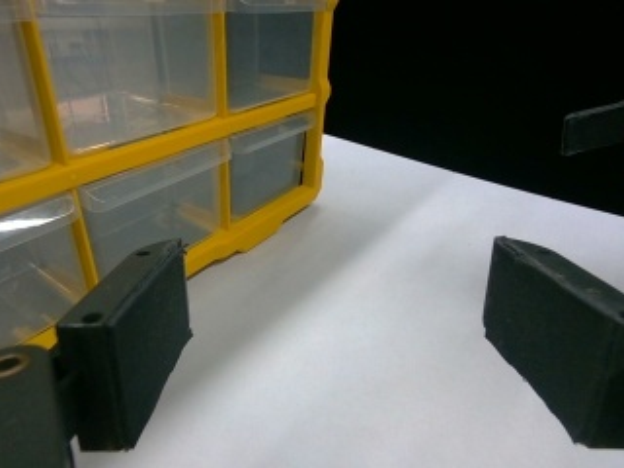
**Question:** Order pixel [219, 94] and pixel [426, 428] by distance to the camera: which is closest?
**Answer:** It's pixel [426, 428].

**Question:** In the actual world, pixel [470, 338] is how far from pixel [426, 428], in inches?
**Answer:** Straight line: 3.4 inches.

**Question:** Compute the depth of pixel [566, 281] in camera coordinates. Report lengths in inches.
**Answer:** The depth is 3.1 inches.

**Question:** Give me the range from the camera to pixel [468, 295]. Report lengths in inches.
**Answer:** The camera is 13.5 inches from pixel [468, 295].

